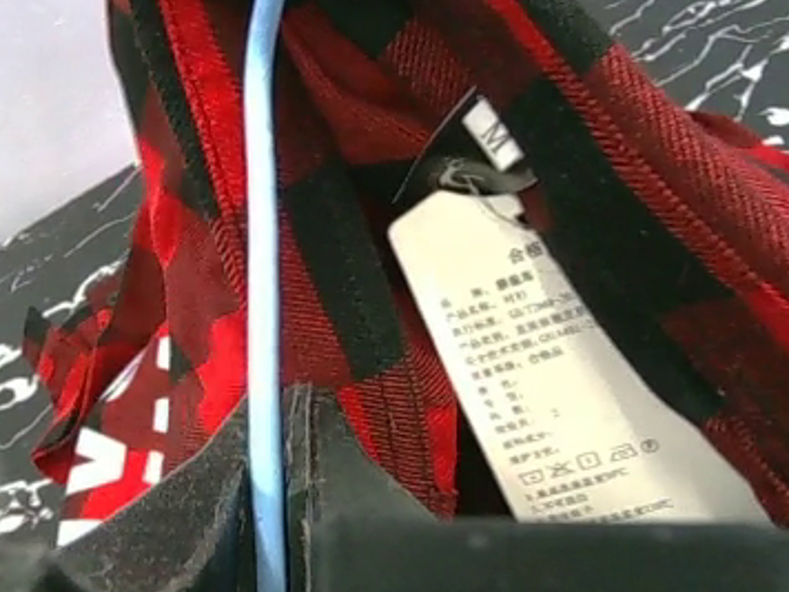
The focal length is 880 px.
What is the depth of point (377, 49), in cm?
13.7
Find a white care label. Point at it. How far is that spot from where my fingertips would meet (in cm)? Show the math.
Where the fingertips would meet: pixel (282, 399), depth ≈ 14.9 cm
White care label: pixel (581, 446), depth ≈ 14.9 cm
Forward = object depth − fingertip depth = 14.9 − 14.9 = 0.0 cm
Right of the fingertips ≈ 5.1 cm
Down from the fingertips ≈ 0.8 cm
Total distance = √(forward² + right² + down²) = √(0.0² + 5.1² + 0.8²) = 5.2 cm
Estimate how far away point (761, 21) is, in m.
0.39
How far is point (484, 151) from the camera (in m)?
0.14
